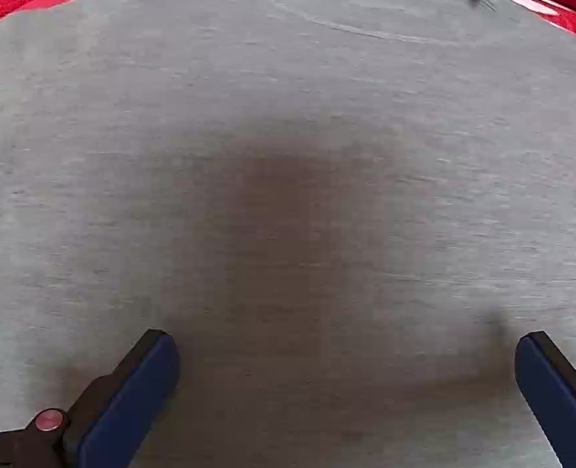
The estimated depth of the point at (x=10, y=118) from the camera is 156 mm.
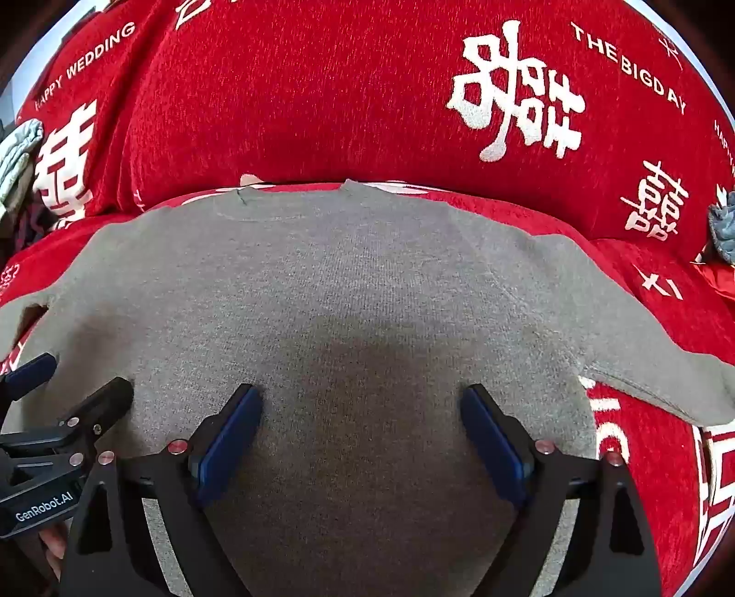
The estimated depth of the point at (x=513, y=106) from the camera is 219 mm.
